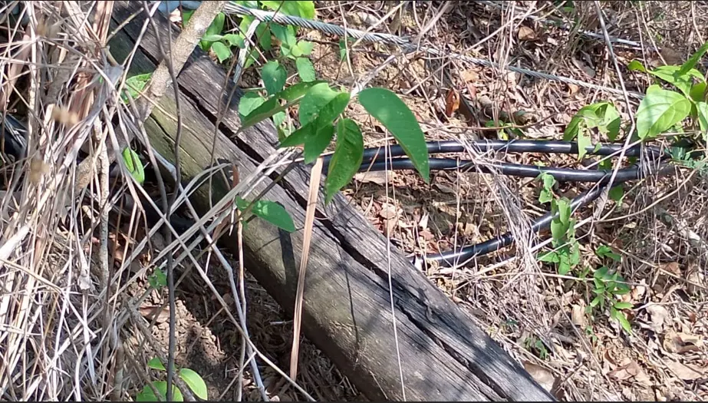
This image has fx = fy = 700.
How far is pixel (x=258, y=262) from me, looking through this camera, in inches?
49.2in
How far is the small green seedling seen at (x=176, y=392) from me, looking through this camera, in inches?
44.0in
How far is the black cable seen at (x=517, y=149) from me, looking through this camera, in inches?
62.0in
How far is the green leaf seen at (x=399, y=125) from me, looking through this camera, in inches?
34.4in
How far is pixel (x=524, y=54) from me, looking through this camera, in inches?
76.2in
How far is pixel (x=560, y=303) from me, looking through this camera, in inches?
62.7in
